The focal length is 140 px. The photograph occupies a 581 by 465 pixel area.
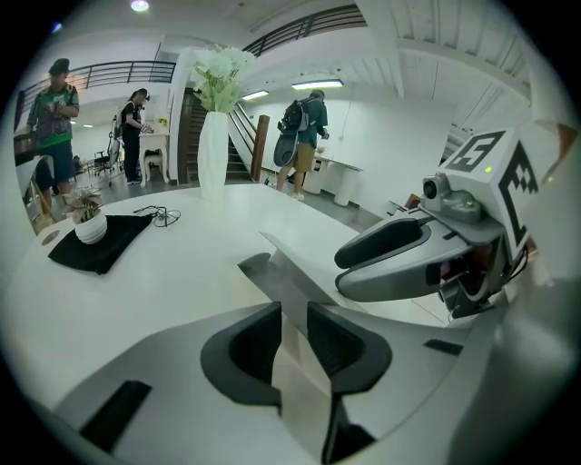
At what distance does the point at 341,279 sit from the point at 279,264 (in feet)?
0.344

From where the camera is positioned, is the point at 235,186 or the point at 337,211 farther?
the point at 337,211

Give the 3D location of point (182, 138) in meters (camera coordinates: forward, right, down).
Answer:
(1.415, -1.579, -1.379)

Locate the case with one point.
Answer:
[289, 272]

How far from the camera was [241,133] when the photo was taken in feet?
8.556

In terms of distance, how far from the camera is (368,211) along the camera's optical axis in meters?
2.546

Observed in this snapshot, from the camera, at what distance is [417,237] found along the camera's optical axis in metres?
0.112

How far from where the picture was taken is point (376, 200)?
7.813ft

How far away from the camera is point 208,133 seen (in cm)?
23.2

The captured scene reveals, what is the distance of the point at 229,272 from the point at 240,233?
89 millimetres

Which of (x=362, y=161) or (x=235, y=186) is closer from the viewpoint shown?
(x=235, y=186)

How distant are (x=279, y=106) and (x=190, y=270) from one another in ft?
14.264

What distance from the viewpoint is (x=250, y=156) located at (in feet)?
8.792

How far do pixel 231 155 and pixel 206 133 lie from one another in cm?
296.6

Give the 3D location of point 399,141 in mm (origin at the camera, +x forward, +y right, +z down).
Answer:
(1808, 1921, -1675)

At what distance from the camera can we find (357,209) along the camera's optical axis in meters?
2.627

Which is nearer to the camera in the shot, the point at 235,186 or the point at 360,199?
the point at 235,186

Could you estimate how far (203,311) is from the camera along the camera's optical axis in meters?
0.114
